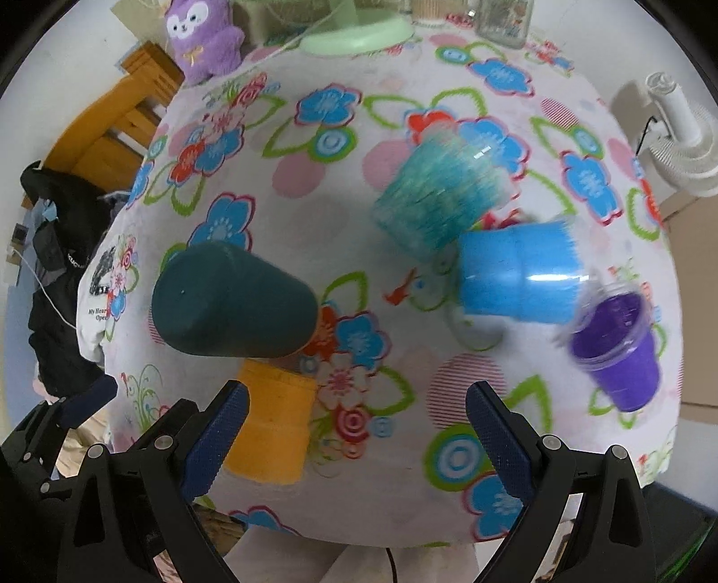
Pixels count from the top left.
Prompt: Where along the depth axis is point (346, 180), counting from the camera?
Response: That's 22.0 centimetres.

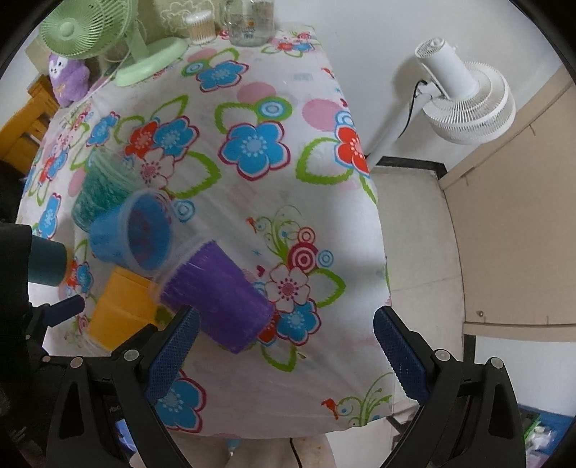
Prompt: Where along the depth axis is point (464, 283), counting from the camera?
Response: That's 94.2 centimetres.

